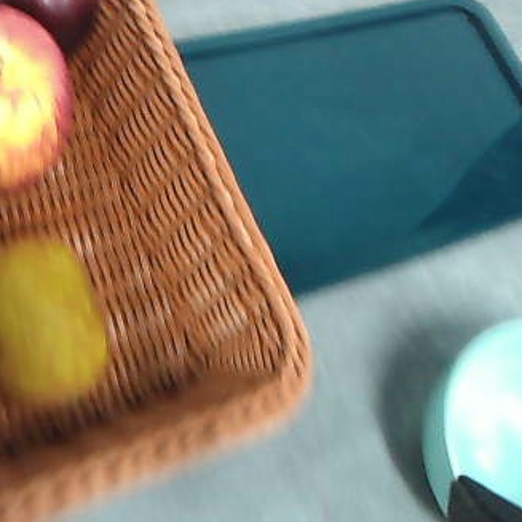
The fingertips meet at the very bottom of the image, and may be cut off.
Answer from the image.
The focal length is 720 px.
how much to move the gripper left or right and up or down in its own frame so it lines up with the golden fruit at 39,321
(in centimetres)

7.1 centimetres left, 2.7 centimetres down.

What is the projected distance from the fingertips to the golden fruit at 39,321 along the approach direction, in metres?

Approximately 0.164 metres.

